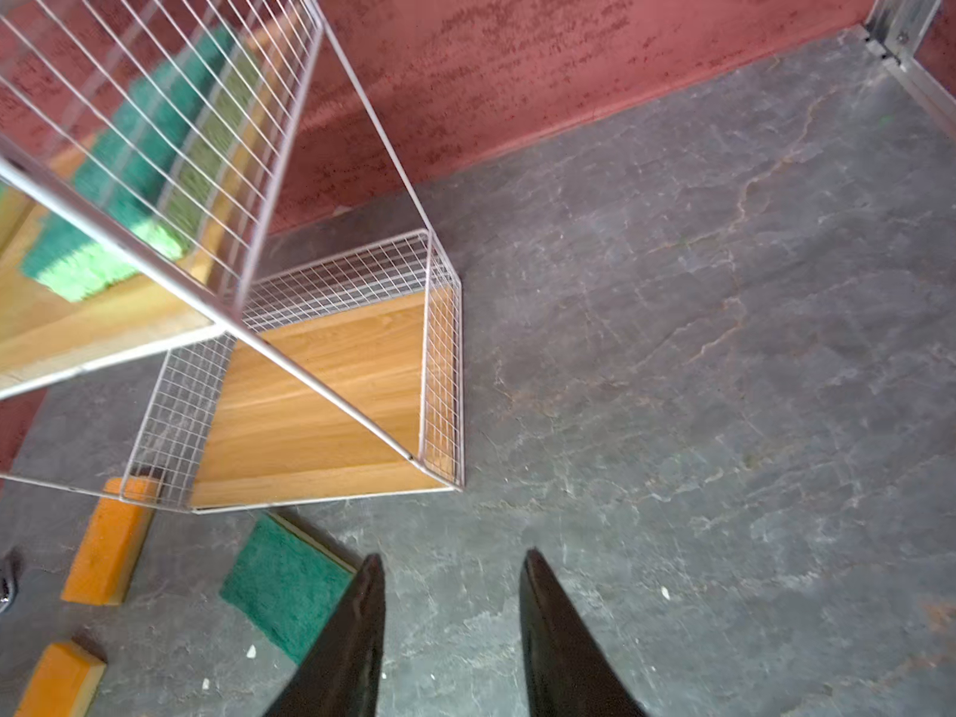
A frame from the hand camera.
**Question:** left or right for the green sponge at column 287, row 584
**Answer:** left

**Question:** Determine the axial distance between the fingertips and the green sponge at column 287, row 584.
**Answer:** 154mm

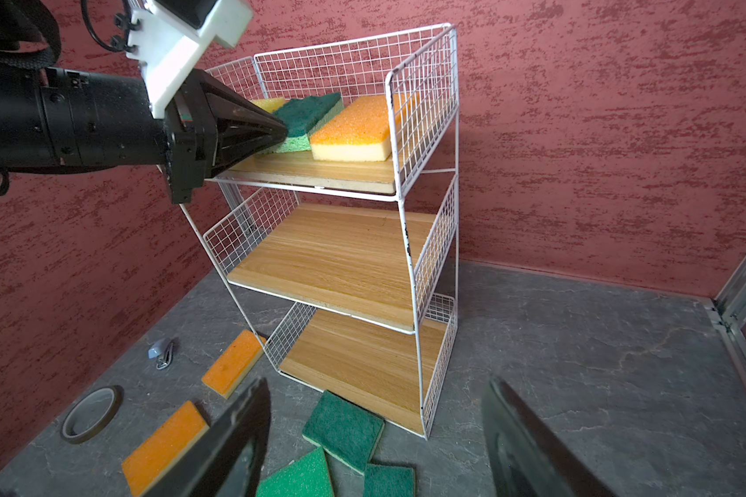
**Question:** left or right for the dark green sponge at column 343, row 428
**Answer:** left

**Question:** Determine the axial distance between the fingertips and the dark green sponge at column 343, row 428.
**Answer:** 221mm

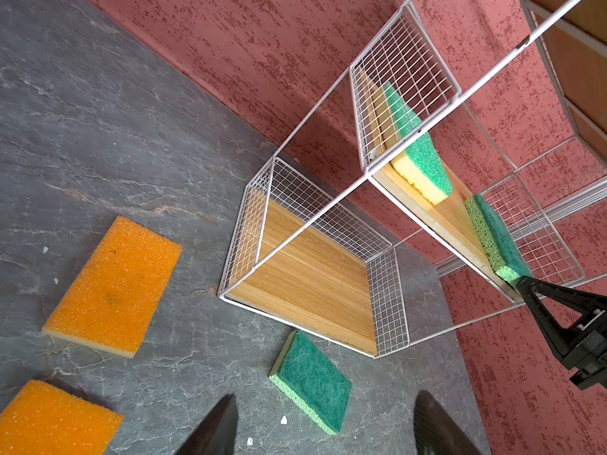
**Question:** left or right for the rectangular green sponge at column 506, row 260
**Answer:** right

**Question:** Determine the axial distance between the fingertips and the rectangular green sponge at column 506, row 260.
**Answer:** 214mm

